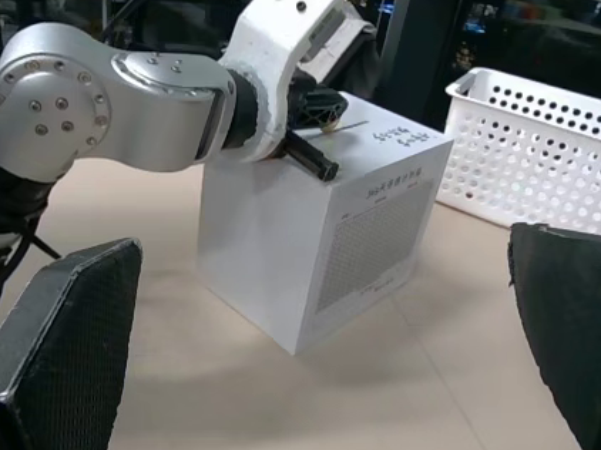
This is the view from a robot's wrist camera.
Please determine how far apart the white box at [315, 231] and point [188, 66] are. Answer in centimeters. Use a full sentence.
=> The white box at [315, 231] and point [188, 66] sit about 12.7 centimeters from each other.
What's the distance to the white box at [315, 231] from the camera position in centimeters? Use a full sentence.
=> The camera sees the white box at [315, 231] at a depth of 35.1 centimeters.
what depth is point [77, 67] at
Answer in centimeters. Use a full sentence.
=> The distance from the camera to point [77, 67] comes out to 24.3 centimeters.
